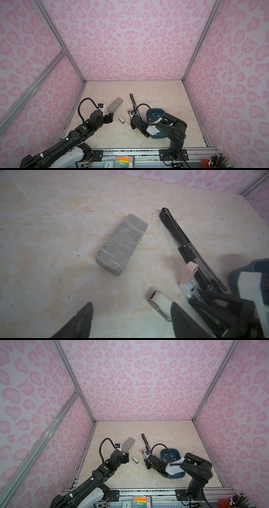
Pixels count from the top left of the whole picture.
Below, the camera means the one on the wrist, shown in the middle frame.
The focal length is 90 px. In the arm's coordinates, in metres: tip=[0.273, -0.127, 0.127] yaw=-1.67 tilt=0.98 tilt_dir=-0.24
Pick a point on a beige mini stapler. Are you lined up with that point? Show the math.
Beige mini stapler: at (159, 301)
Spot straight below the gripper: (118, 308)
Error right in the picture ~ 0.079 m
Error up in the picture ~ 0.011 m
Picture right, in the arm's axes = (cos(yaw), sin(yaw)) = (cos(-1.67), sin(-1.67)) = (-0.099, -0.995)
Picture up, in the arm's axes = (-sin(yaw), cos(yaw)) = (0.995, -0.099)
Move = error right * picture right + error up * picture up = 0.079 * (-0.099, -0.995) + 0.011 * (0.995, -0.099) = (0.003, -0.080) m
New position = tip + move = (0.273, -0.127) + (0.003, -0.080) = (0.276, -0.207) m
Distance to move = sqrt(0.003**2 + (-0.080)**2) = 0.080 m
Lined up (within 0.02 m)? 0.080 >= 0.02, so no
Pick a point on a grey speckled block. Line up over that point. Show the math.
Grey speckled block: at (122, 244)
Spot straight below the gripper: (118, 308)
Error right in the picture ~ -0.001 m
Error up in the picture ~ 0.124 m
Picture right, in the arm's axes = (cos(yaw), sin(yaw)) = (cos(-1.67), sin(-1.67)) = (-0.099, -0.995)
Picture up, in the arm's axes = (-sin(yaw), cos(yaw)) = (0.995, -0.099)
Move = error right * picture right + error up * picture up = -0.001 * (-0.099, -0.995) + 0.124 * (0.995, -0.099) = (0.123, -0.011) m
New position = tip + move = (0.273, -0.127) + (0.123, -0.011) = (0.396, -0.138) m
Distance to move = sqrt(0.123**2 + (-0.011)**2) = 0.123 m
Already lined up (within 0.02 m)? 0.123 >= 0.02, so no
